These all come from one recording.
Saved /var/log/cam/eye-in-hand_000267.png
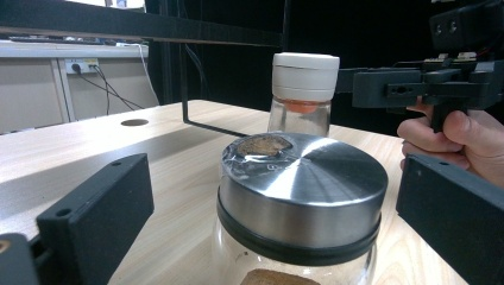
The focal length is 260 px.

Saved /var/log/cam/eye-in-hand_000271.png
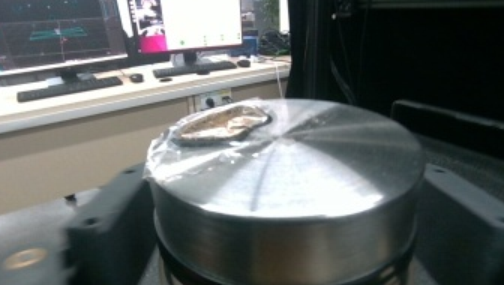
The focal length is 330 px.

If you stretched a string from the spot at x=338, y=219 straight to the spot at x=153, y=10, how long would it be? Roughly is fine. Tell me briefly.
It's about 197 centimetres.
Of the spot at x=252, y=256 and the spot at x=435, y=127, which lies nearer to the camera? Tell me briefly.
The spot at x=252, y=256 is nearer the lens.
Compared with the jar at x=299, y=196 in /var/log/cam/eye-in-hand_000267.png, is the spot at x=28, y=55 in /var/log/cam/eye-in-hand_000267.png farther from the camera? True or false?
true
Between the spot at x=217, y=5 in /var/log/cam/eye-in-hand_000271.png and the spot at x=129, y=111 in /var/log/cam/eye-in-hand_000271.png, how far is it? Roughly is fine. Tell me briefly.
I'd say 89 centimetres.
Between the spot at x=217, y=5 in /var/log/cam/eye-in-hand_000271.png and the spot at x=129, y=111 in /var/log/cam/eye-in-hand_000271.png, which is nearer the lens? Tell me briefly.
the spot at x=129, y=111 in /var/log/cam/eye-in-hand_000271.png
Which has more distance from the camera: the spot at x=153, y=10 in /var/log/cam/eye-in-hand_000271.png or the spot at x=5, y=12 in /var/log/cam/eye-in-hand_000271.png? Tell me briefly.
The spot at x=153, y=10 in /var/log/cam/eye-in-hand_000271.png, I'd say.
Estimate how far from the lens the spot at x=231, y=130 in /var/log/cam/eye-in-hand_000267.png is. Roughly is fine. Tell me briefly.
I'd say 49 centimetres.
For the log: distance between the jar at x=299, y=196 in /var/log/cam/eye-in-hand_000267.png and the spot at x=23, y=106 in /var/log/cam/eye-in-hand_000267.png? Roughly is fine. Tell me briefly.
Straight line: 169 centimetres.
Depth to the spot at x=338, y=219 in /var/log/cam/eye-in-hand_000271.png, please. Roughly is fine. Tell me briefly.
Around 6 centimetres.
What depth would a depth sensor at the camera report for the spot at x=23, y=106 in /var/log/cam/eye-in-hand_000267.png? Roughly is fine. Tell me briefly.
129 centimetres.
